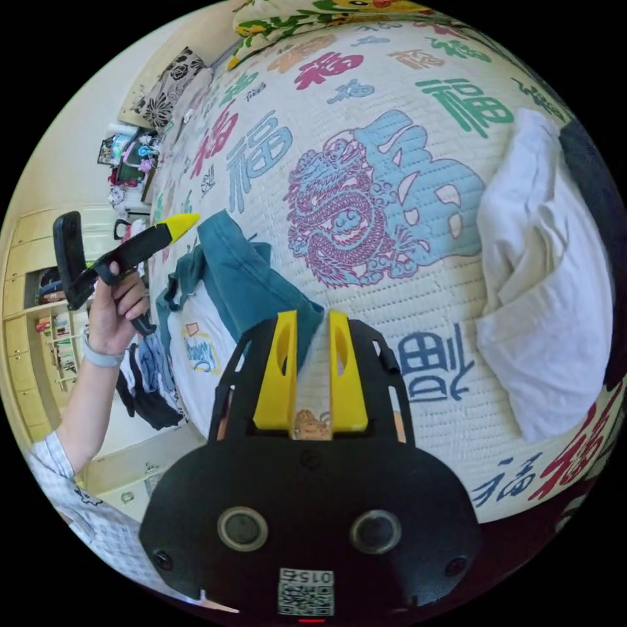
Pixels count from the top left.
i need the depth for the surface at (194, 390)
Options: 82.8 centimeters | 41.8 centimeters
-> 41.8 centimeters
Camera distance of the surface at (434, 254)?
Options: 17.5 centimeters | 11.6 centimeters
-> 11.6 centimeters
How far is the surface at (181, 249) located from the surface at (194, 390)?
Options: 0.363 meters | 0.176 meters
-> 0.363 meters
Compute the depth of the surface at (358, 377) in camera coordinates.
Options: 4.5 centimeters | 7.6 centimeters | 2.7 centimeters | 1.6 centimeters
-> 7.6 centimeters
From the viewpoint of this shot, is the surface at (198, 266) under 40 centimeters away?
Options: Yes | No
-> Yes
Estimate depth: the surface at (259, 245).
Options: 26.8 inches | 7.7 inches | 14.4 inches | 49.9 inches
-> 7.7 inches
